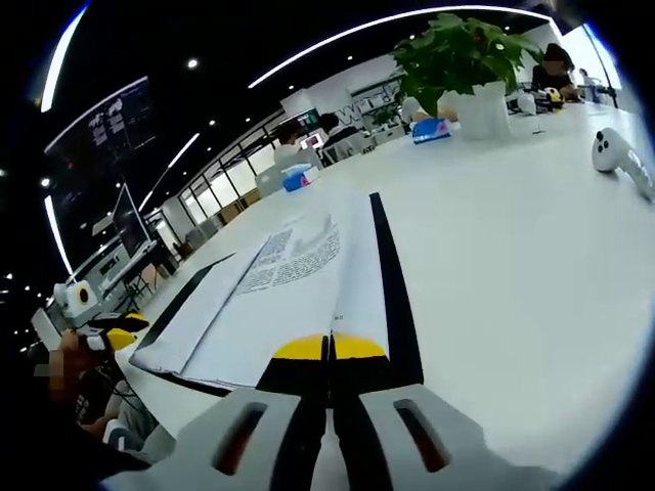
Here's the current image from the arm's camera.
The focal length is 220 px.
(1) How far does pixel (349, 130) sit from the page located at (353, 276)?
(A) 1530 mm
(B) 3137 mm
(C) 2191 mm
(D) 1068 mm
Solution: (C) 2191 mm
(2) Which is farther out, the page located at (353, 276) or pixel (449, 165)?
(A) the page located at (353, 276)
(B) pixel (449, 165)
Solution: (B) pixel (449, 165)
(3) From the camera, how far is pixel (349, 130)?
(A) 2005 mm
(B) 2934 mm
Solution: (A) 2005 mm
(4) Which is farther out, pixel (343, 330) or pixel (164, 208)?
(A) pixel (164, 208)
(B) pixel (343, 330)
Solution: (A) pixel (164, 208)
(5) Depth of pixel (182, 361) from the viewer?
(A) 34 mm
(B) 166 mm
(C) 57 mm
(D) 97 mm
Solution: (B) 166 mm
(6) what depth is pixel (239, 143) at
(A) 1755 mm
(B) 8478 mm
(C) 5015 mm
(D) 2966 mm
Solution: (C) 5015 mm
(7) Compute the norm of the vector from pixel (164, 208) to pixel (343, 330).
(A) 6721 mm
(B) 14402 mm
Solution: (A) 6721 mm
